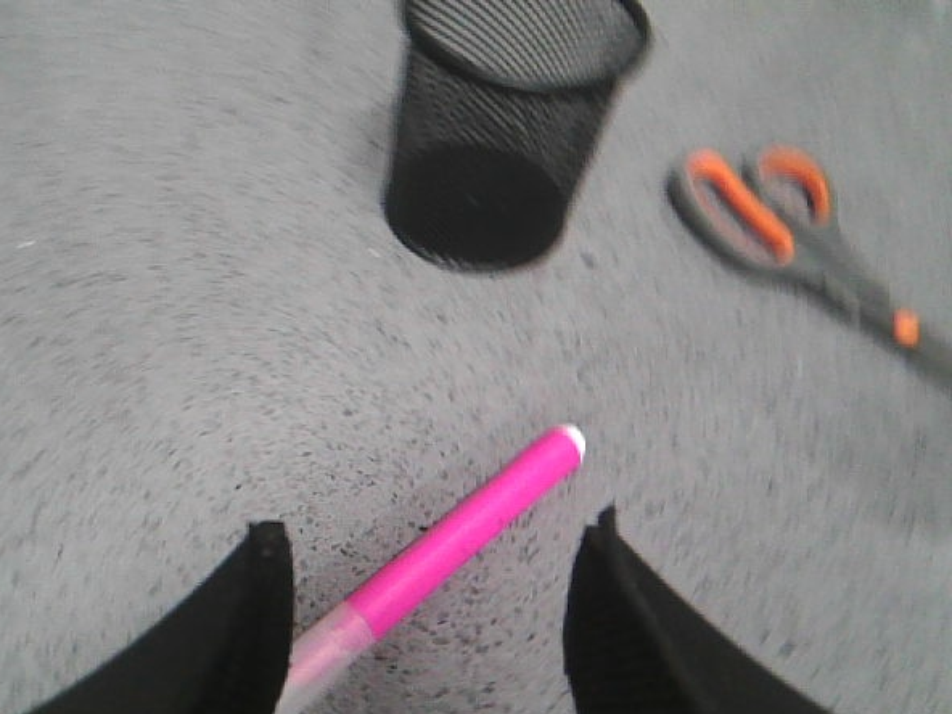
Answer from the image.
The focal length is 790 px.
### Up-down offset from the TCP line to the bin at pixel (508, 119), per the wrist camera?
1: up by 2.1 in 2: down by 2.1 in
1

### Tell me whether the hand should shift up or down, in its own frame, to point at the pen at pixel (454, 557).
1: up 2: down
2

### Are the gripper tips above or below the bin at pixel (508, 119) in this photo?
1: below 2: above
1

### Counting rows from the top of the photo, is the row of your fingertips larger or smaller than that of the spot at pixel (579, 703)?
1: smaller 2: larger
1

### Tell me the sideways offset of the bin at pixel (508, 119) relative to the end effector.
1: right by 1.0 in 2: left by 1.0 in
1

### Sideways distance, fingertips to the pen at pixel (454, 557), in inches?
Right by 0.3 in

